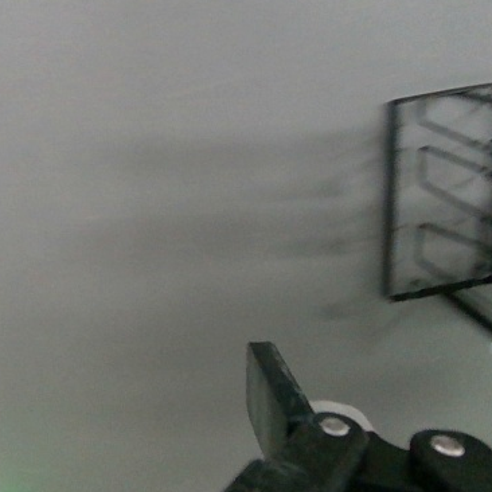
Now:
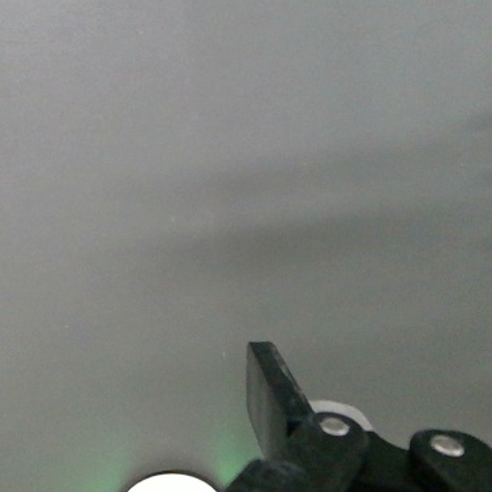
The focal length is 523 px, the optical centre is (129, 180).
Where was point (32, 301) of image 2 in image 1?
out of view
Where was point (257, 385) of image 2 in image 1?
on the gripper
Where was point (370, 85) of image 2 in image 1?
[163, 140]
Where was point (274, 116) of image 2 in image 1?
[57, 161]
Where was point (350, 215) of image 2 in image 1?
[134, 275]
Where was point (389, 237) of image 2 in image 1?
[174, 300]
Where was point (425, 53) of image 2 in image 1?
[223, 114]
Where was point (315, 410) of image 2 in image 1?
on the gripper
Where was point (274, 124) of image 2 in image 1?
[56, 170]
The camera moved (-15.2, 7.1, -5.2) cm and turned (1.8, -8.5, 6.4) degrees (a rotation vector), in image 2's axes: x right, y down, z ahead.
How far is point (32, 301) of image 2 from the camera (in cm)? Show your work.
Match in image 1: out of view, so can't triangulate
Depth by eye: about 61.8 cm
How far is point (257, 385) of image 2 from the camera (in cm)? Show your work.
Match in image 1: it moves with the camera, so can't triangulate
Depth by eye: about 13.8 cm
